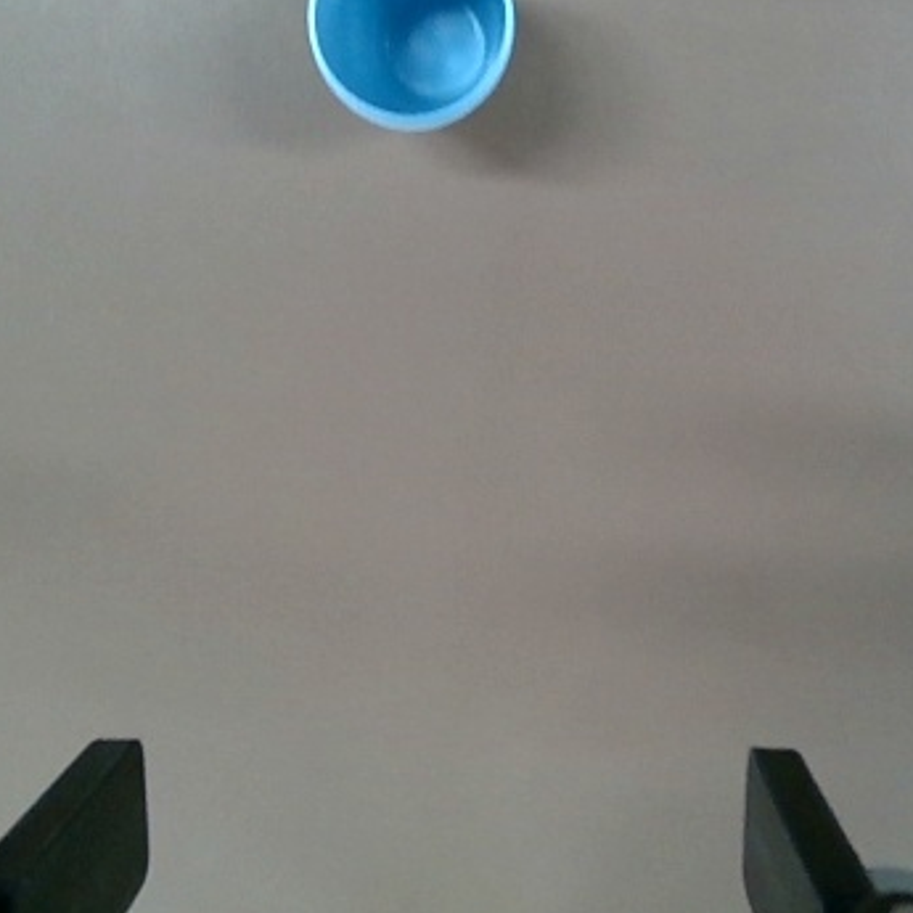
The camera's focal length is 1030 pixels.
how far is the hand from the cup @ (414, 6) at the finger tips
400 mm
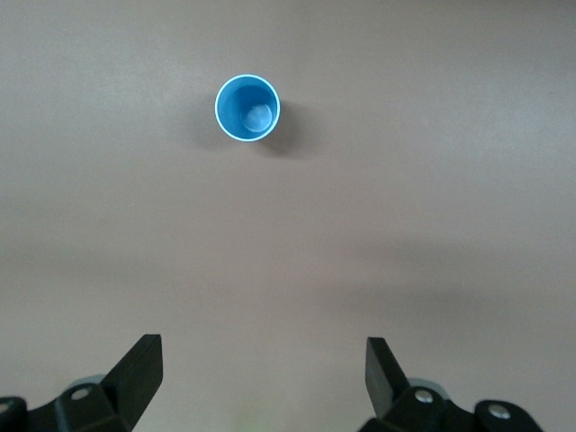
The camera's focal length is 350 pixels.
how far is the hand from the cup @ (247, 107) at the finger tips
419 mm
